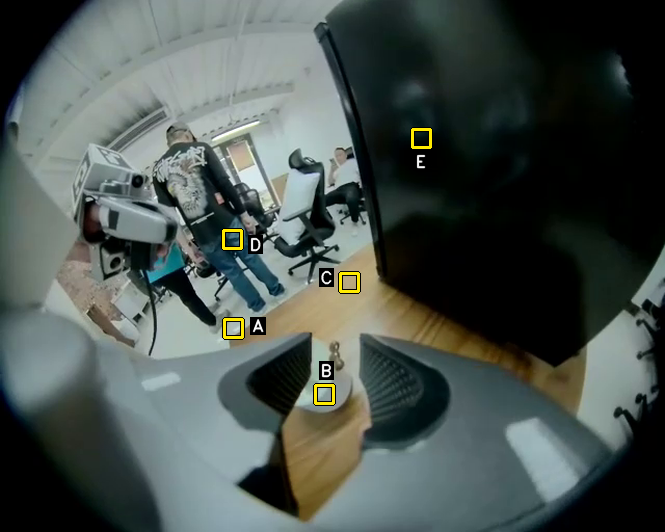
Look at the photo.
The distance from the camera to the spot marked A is 1.348 m.
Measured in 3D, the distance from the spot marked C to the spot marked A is 1.578 m.
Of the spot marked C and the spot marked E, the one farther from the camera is the spot marked C.
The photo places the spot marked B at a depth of 0.136 m.
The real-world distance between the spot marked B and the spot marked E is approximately 0.289 m.
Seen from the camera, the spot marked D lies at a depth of 1.055 m.
